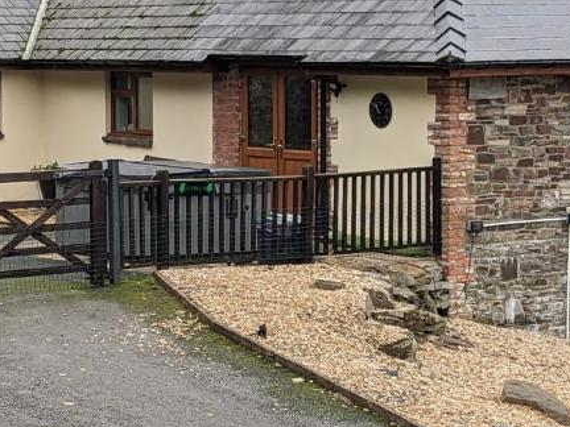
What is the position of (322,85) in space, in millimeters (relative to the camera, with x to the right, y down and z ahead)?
(472, -1619, 21679)

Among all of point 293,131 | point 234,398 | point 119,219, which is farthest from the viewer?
point 293,131

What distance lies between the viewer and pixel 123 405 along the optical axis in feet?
43.5

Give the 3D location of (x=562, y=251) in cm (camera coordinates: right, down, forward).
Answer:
(330, 45, 2057)

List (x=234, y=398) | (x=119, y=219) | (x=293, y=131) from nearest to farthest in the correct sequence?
(x=234, y=398) → (x=119, y=219) → (x=293, y=131)

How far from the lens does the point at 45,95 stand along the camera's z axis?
26870 millimetres

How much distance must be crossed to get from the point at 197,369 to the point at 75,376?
1067 millimetres

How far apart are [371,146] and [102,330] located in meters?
6.10

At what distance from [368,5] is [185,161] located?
3.72 meters

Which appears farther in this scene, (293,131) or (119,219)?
(293,131)

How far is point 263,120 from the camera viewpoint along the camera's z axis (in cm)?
2289

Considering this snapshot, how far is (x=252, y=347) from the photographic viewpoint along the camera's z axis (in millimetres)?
15135

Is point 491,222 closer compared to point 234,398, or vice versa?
point 234,398

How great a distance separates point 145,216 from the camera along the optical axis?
1810cm

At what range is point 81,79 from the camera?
85.5 ft

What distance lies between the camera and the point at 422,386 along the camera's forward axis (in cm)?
1445

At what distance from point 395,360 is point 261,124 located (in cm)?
817

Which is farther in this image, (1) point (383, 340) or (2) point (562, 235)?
(2) point (562, 235)

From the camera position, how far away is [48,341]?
50.2 ft

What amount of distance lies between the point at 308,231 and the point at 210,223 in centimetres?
113

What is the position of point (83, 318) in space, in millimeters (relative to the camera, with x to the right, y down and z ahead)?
(-1907, 994, 16262)

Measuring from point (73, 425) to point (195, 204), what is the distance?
6.09 meters

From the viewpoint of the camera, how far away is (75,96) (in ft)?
86.2
